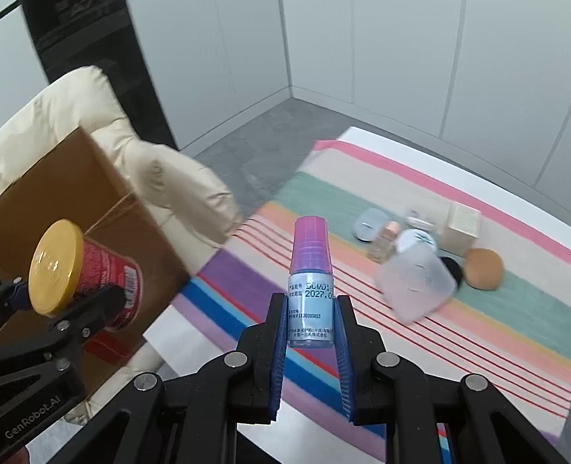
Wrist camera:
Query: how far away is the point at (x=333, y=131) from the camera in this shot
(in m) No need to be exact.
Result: Somewhere near 1.33m.
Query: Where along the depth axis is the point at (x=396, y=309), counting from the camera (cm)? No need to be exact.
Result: It's about 32cm away.
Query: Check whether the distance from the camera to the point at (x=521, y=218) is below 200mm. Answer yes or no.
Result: no
